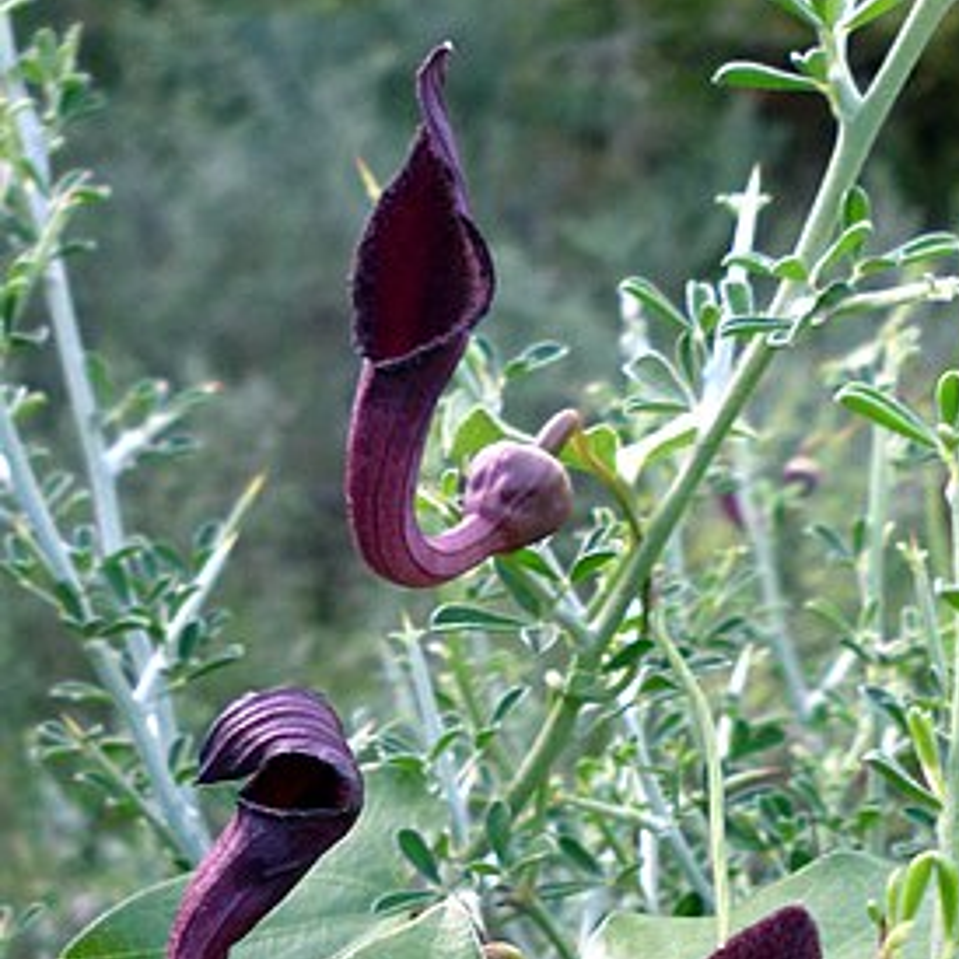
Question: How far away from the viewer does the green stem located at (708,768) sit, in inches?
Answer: The green stem located at (708,768) sits about 11 inches away.

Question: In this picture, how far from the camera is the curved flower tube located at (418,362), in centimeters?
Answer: It's roughly 29 centimeters from the lens.

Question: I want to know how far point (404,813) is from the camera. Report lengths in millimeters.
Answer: It's about 333 millimeters away.

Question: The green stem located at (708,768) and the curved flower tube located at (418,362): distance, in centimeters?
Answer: ~4 centimeters

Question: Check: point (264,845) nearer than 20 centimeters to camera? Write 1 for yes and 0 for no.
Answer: 0

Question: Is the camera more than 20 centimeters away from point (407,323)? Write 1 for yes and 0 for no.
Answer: 1

